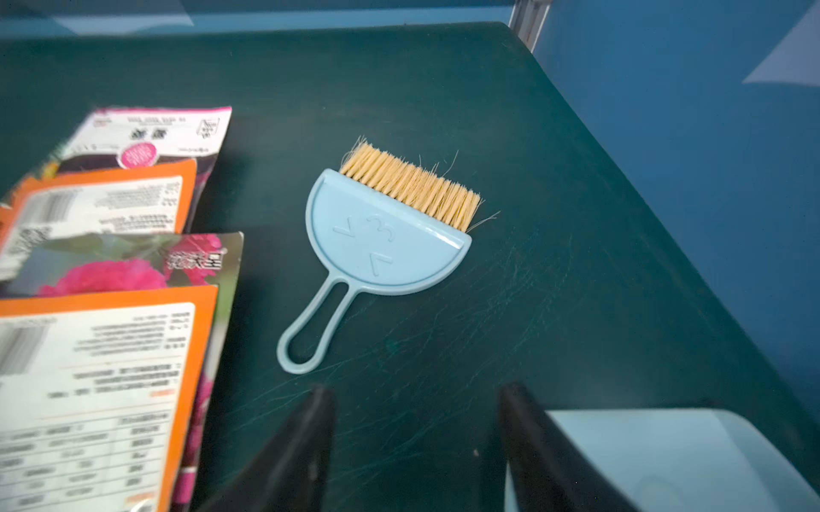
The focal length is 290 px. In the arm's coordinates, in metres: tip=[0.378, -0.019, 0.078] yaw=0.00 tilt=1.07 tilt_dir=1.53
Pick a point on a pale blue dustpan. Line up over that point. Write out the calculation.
Pale blue dustpan: pixel (666, 460)
Going straight down, the gripper lands at: (408, 429)
Error right in the picture ~ 0.137 m
Error up in the picture ~ -0.011 m
Picture right, in the arm's axes = (cos(yaw), sin(yaw)) = (cos(0.00), sin(0.00)) = (1.000, 0.000)
Picture up, in the arm's axes = (-sin(yaw), cos(yaw)) = (0.000, 1.000)
Move = error right * picture right + error up * picture up = 0.137 * (1.000, 0.000) + (-0.011) * (0.000, 1.000) = (0.137, -0.011) m
Target = tip + move = (0.378, -0.019) + (0.137, -0.011) = (0.515, -0.030) m
Length of the move = sqrt(0.137**2 + (-0.011)**2) = 0.137 m
Lined up before moving (within 0.02 m)? 0.137 >= 0.02, so no
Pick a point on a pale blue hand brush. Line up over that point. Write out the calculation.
Pale blue hand brush: pixel (390, 231)
Going straight down, the gripper lands at: (408, 429)
Error right in the picture ~ -0.014 m
Error up in the picture ~ 0.115 m
Picture right, in the arm's axes = (cos(yaw), sin(yaw)) = (cos(0.00), sin(0.00)) = (1.000, 0.000)
Picture up, in the arm's axes = (-sin(yaw), cos(yaw)) = (0.000, 1.000)
Move = error right * picture right + error up * picture up = -0.014 * (1.000, 0.000) + 0.115 * (0.000, 1.000) = (-0.014, 0.115) m
Target = tip + move = (0.378, -0.019) + (-0.014, 0.115) = (0.364, 0.096) m
Length of the move = sqrt((-0.014)**2 + 0.115**2) = 0.116 m
Lined up before moving (within 0.02 m)? 0.116 >= 0.02, so no
